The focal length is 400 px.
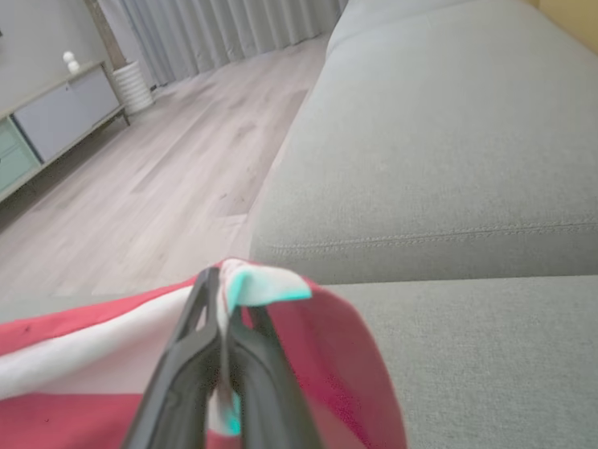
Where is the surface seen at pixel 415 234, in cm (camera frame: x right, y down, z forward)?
(13.8, 1.3, 51.6)

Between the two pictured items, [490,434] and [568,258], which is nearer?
[490,434]

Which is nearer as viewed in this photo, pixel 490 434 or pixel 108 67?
pixel 490 434

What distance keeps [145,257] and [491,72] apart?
1.04m

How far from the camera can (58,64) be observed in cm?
262.5

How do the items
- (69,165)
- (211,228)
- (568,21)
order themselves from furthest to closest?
(69,165)
(211,228)
(568,21)

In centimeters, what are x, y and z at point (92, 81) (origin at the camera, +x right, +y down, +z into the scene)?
(-138.4, -97.2, 251.3)

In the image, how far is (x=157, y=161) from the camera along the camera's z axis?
200.7 centimetres

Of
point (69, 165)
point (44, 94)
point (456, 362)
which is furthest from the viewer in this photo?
point (69, 165)

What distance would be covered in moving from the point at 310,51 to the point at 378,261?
2.73 m

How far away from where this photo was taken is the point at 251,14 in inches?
128.73

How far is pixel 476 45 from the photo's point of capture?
2.956 ft

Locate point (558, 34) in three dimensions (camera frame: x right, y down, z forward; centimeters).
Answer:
(49.3, -36.6, 87.3)

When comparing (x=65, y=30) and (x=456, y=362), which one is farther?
(x=65, y=30)

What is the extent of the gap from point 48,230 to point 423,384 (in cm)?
186.7

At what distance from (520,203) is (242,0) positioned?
10.972 ft

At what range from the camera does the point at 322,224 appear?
55.9 centimetres

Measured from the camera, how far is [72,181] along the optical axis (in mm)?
2152

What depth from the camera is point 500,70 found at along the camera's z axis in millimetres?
759

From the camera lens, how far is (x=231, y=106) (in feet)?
7.96

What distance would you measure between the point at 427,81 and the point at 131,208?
4.121 ft

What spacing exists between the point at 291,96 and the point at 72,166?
57.91 inches

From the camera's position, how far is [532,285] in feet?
1.22
